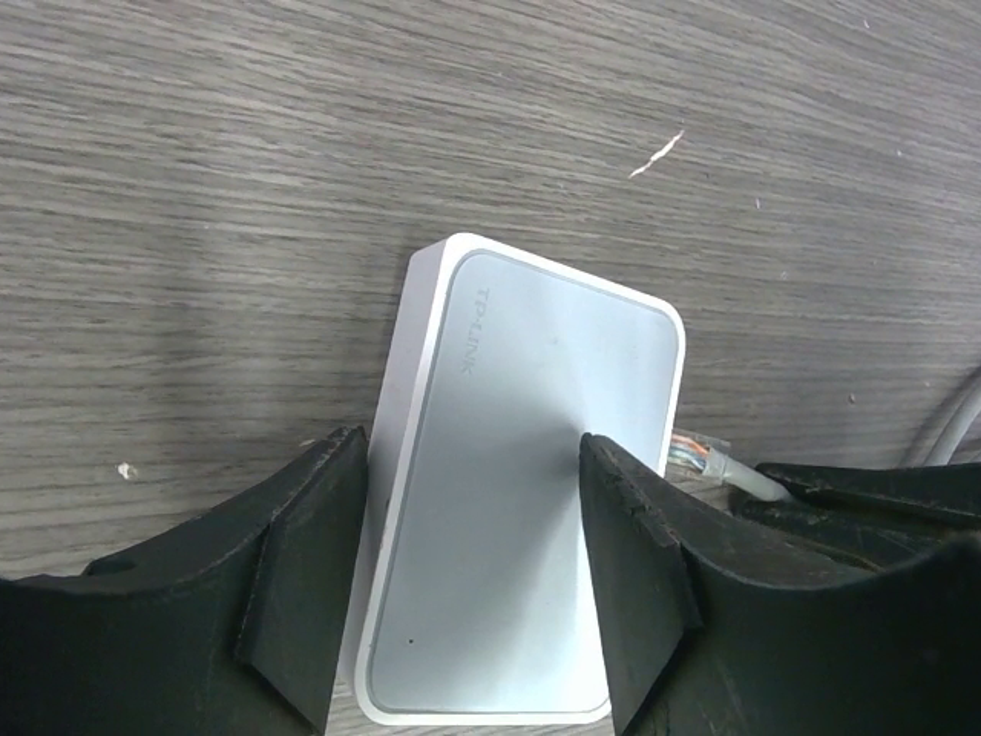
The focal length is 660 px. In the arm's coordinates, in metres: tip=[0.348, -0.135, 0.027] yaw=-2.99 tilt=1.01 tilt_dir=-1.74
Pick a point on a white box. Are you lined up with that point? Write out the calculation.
White box: pixel (537, 353)
Spot straight below the gripper: (469, 451)
Gap right in the picture ≈ 0.009 m
Gap up in the picture ≈ 0.022 m
Picture right, in the arm's axes = (cos(yaw), sin(yaw)) = (cos(-2.99), sin(-2.99)) = (-0.989, -0.151)
Picture up, in the arm's axes = (-sin(yaw), cos(yaw)) = (0.151, -0.989)
Move = gap right × picture right + gap up × picture up = 0.009 × (-0.989, -0.151) + 0.022 × (0.151, -0.989) = (-0.006, -0.023) m
Target = tip + move = (0.348, -0.135) + (-0.006, -0.023) = (0.342, -0.158) m
Length of the move = √((-0.006)² + (-0.023)²) = 0.024 m
Lined up (within 0.02 m)? 0.024 ≥ 0.02, so no
